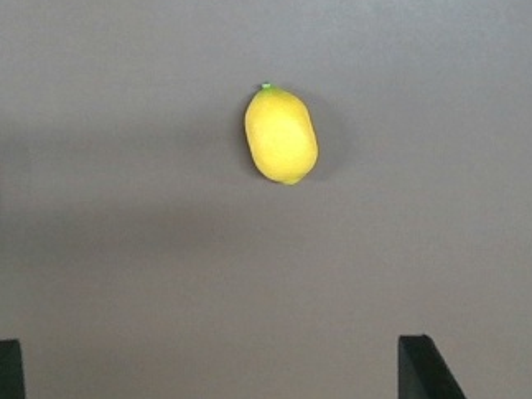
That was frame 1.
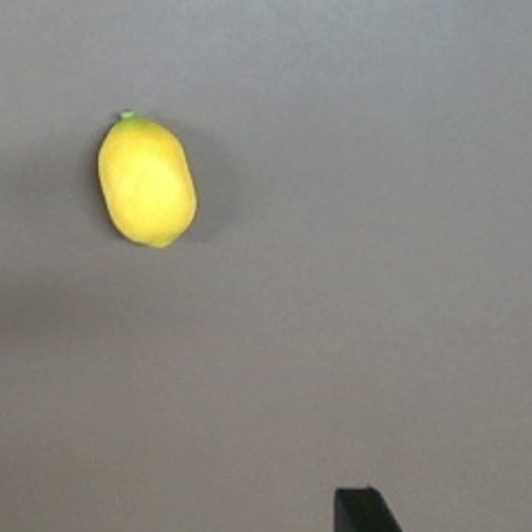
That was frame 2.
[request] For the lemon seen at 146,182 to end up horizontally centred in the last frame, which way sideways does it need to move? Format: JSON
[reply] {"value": "right"}
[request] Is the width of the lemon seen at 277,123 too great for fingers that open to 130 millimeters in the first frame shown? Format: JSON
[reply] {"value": false}
